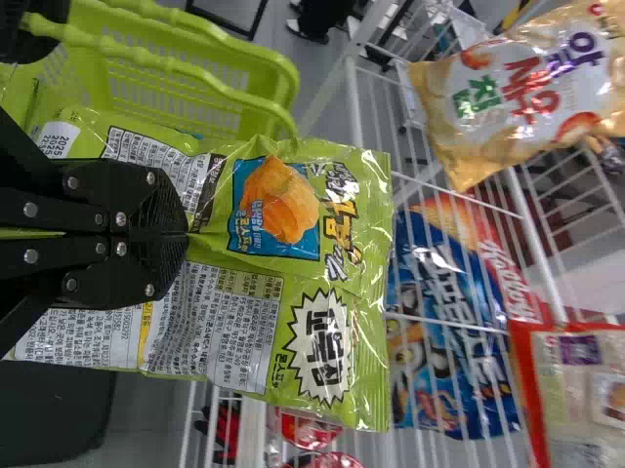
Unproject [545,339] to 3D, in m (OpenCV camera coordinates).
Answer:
(0.206, 0.098, 0.343)

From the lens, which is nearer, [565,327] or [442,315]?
[565,327]

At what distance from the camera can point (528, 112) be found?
41.6cm

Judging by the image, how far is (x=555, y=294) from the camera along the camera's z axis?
43.4 cm

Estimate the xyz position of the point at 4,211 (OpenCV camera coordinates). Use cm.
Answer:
(-7.4, -0.5, 9.0)

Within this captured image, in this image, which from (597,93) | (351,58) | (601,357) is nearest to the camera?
(601,357)

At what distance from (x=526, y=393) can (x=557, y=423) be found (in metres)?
0.032

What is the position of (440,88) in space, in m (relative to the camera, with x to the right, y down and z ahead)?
(0.149, -0.174, 0.462)

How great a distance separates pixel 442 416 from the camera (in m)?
0.414

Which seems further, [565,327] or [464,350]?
[464,350]

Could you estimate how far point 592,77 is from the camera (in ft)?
1.302

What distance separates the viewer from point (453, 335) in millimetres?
428

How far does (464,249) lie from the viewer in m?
0.440

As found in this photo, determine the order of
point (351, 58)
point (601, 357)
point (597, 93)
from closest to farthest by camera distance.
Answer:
1. point (601, 357)
2. point (597, 93)
3. point (351, 58)

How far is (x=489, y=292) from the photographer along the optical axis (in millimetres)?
423

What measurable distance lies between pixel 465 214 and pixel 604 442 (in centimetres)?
24.8

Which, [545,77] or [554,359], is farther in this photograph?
[545,77]

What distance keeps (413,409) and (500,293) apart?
0.535ft

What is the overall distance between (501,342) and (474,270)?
81mm

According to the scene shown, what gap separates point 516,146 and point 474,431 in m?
0.310

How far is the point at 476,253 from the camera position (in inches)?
17.25

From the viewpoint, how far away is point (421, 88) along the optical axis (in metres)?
0.481

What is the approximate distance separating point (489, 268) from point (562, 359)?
0.416 feet
